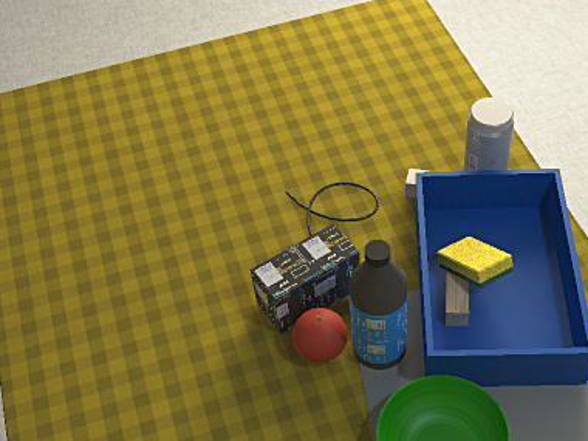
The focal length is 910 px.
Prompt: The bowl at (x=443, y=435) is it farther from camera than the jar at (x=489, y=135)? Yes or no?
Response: no

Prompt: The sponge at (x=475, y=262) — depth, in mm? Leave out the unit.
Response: 1159

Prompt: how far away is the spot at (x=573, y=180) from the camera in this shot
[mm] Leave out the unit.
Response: 2372

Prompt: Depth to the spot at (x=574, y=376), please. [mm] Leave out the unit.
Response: 1103

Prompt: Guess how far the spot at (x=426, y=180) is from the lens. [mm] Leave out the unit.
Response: 1271

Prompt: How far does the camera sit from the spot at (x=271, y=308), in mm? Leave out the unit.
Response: 1183

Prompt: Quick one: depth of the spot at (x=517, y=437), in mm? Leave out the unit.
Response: 1080

